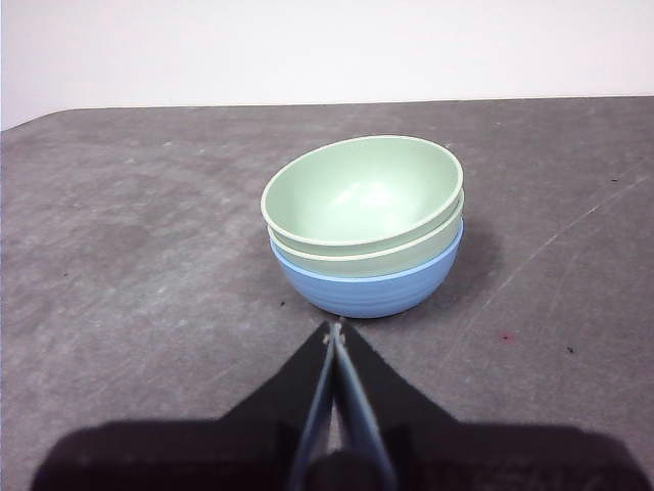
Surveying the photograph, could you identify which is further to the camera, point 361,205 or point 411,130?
point 411,130

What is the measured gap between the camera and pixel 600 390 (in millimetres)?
255

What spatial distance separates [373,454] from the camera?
0.079 metres

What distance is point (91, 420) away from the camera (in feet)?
0.908

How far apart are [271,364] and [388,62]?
22.11 inches

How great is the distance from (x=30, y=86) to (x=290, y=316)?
0.920m

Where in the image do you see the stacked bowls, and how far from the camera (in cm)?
[363,230], 38.2 cm

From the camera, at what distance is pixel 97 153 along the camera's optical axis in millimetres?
704

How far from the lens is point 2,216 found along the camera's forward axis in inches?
21.42

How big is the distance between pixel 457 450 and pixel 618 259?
354mm

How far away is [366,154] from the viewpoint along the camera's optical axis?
370mm

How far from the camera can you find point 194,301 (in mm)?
364

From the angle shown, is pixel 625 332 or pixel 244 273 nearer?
pixel 625 332

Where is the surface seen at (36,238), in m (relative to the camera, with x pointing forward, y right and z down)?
(0.485, -0.313, -0.005)

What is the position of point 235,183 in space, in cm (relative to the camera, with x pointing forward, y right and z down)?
(55.0, -11.9, -7.2)

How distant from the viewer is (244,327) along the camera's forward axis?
1.089 feet

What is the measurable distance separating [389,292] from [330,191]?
0.125 m

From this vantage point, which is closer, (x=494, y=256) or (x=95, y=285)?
(x=494, y=256)
